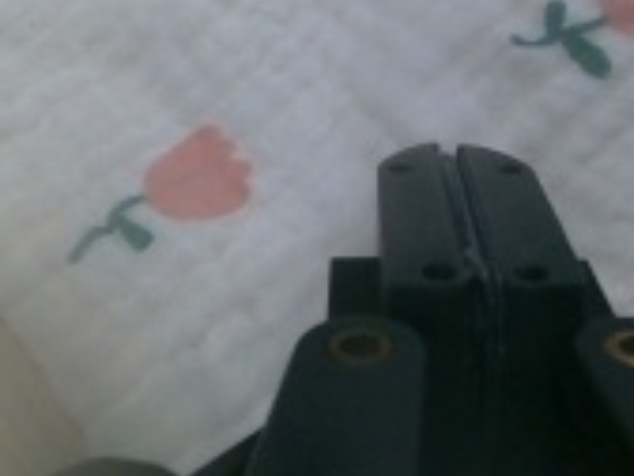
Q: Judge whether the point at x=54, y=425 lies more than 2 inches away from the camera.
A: Yes.
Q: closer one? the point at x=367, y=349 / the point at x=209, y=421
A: The point at x=367, y=349.
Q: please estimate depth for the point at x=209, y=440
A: 3.6 inches.
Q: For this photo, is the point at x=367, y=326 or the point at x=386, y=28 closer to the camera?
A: The point at x=367, y=326.
